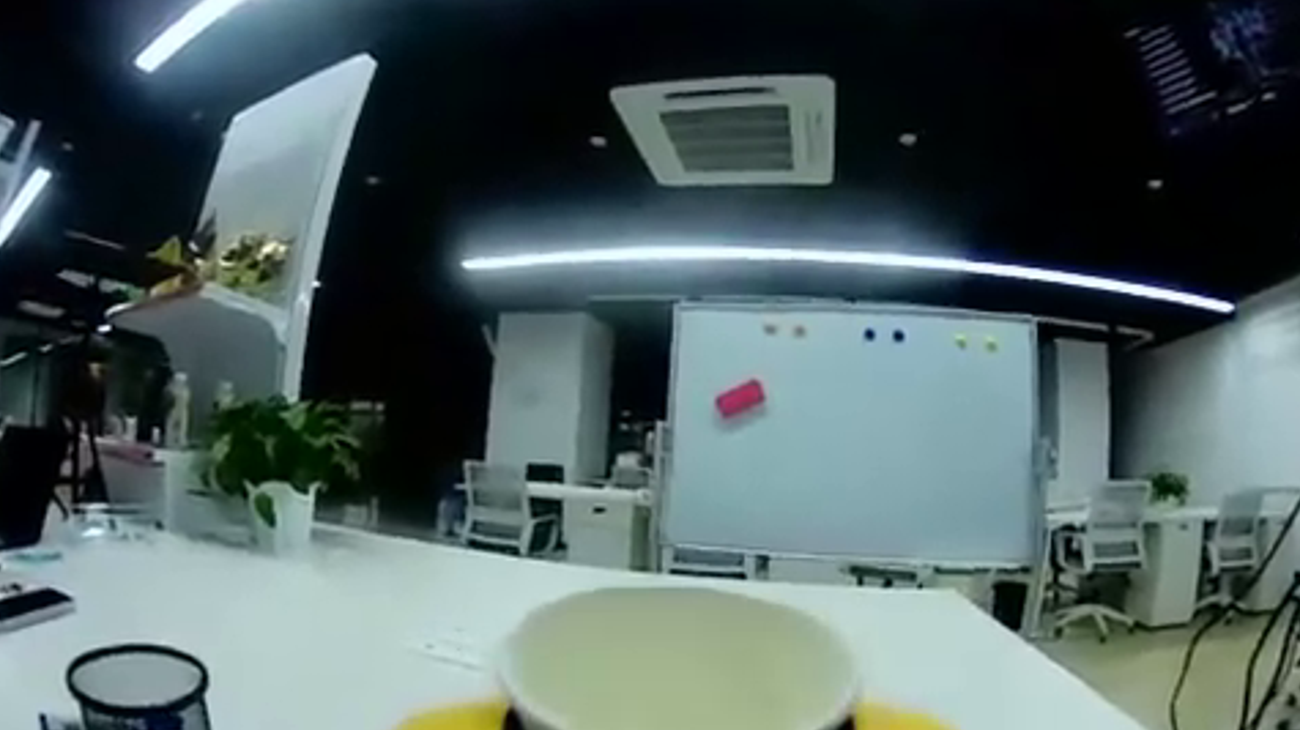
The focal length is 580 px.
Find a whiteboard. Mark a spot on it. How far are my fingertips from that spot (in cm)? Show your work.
Where the fingertips would meet: pixel (732, 665), depth ≈ 12.8 cm
Whiteboard: pixel (888, 444), depth ≈ 126.1 cm
Ahead = object depth - fingertip depth = 126.1 - 12.8 = 113.3 cm
Right of the fingertips ≈ 45.1 cm
Down from the fingertips ≈ -2.4 cm
Straight-line distance = sqrt(ahead^2 + right^2 + down^2) = sqrt(113.3^2 + 45.1^2 + (-2.4)^2) = 122.0 cm
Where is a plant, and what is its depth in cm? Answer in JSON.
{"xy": [266, 441], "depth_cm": 86.8}
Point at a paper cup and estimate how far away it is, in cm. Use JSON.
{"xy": [680, 709], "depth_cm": 12.7}
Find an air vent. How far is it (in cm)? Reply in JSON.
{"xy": [710, 129], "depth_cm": 243.1}
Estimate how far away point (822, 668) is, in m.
0.110
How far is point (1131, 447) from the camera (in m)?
4.626
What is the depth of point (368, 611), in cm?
67.0
